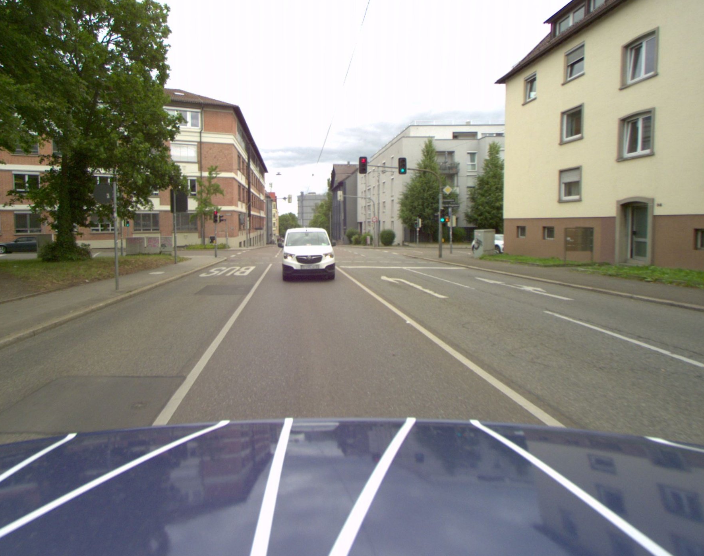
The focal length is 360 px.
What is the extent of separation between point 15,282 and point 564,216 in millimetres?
23063

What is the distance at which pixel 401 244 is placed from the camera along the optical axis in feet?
148

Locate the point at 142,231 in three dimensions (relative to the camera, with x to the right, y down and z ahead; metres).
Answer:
(-21.69, -4.66, 33.80)

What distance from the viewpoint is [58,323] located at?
20.0 feet

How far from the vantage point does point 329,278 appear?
13.4 meters

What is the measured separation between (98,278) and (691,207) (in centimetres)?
2032

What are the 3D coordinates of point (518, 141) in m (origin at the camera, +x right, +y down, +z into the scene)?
(9.64, -8.24, 22.94)

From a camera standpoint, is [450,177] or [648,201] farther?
[450,177]

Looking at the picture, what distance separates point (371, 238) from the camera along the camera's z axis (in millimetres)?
51615

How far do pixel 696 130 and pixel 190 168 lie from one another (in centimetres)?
3615

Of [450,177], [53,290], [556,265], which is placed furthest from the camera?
[450,177]

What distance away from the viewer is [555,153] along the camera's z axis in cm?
2010

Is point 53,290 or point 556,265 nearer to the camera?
point 53,290

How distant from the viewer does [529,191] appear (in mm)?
22334

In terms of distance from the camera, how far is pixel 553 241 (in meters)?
21.2

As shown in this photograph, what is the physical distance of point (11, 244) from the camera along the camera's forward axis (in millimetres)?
24740

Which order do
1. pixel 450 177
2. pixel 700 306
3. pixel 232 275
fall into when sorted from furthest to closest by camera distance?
pixel 450 177 → pixel 232 275 → pixel 700 306

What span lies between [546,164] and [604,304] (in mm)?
13147

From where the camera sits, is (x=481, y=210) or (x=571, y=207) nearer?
(x=571, y=207)

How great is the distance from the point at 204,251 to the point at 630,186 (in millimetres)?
28000

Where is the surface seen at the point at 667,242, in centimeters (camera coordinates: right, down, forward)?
(1111, -141, 1529)

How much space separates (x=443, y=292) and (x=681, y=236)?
9659 millimetres

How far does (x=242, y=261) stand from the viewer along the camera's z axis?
21.9 m
